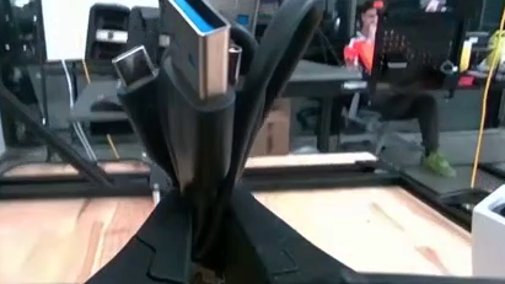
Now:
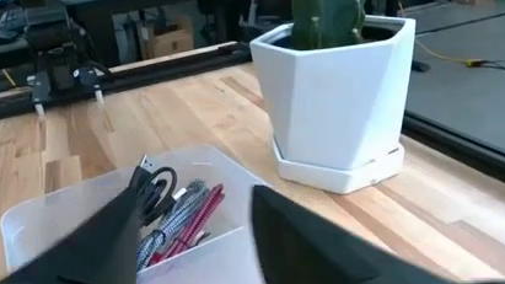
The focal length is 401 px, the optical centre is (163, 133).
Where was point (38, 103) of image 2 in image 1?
[156, 190]
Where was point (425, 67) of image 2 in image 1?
out of view
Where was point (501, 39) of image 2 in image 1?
out of view
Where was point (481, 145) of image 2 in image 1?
out of view
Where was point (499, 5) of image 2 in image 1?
out of view
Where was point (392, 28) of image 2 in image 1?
out of view
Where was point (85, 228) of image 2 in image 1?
on the gripper
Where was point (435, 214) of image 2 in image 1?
out of view
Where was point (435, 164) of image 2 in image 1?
out of view
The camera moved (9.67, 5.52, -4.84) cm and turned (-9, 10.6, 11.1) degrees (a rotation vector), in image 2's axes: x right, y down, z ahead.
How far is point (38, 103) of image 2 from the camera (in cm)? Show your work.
Same point in image 1: (156, 190)
Lens distortion: small
With the camera's turn undone = (156, 190) rotated by (9, -10.6, -11.1) degrees = (87, 135)
Parallax in x = 87 − 38 = 49 px
Pixels from centre = 87 − 163 = -76 px
Depth = (focal length × move right − pixels from centre × move ahead) / parallax = (401 × 9.67 − (-76) × (-4.84)) / 49 = (3877.67 − 367.84) / 49 = 3509.83 / 49 = 71.6 cm
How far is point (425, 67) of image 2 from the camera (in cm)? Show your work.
Same point in image 1: out of view, so can't triangulate
Depth ≈ 302.7 cm
